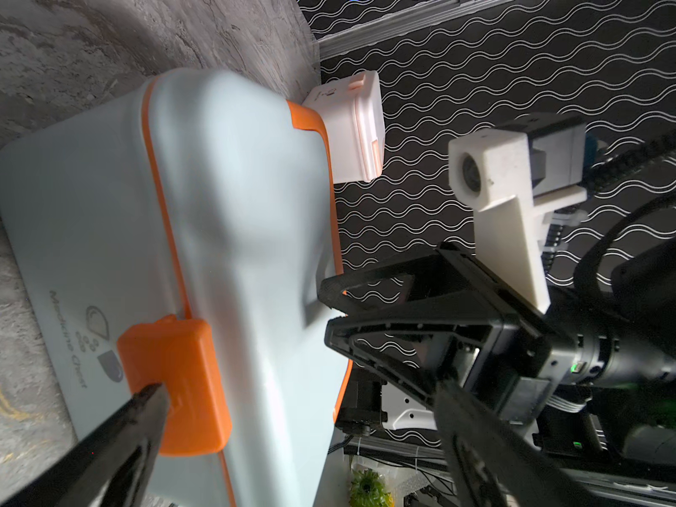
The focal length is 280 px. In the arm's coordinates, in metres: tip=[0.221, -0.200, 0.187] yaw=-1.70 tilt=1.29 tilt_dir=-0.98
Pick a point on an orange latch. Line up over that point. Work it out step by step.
Orange latch: at (176, 382)
Spot straight below the gripper: (214, 389)
Gap right in the picture ~ -0.008 m
Gap up in the picture ~ 0.003 m
Picture right, in the arm's axes = (cos(yaw), sin(yaw)) = (cos(-1.70), sin(-1.70)) = (-0.129, -0.992)
Picture up, in the arm's axes = (-sin(yaw), cos(yaw)) = (0.992, -0.129)
Move = gap right * picture right + gap up * picture up = -0.008 * (-0.129, -0.992) + 0.003 * (0.992, -0.129) = (0.004, 0.008) m
Goal = tip + move = (0.221, -0.200) + (0.004, 0.008) = (0.225, -0.192) m
Length of the move = sqrt(0.004**2 + 0.008**2) = 0.009 m
Already lined up (within 0.02 m)? 0.009 < 0.02, so yes
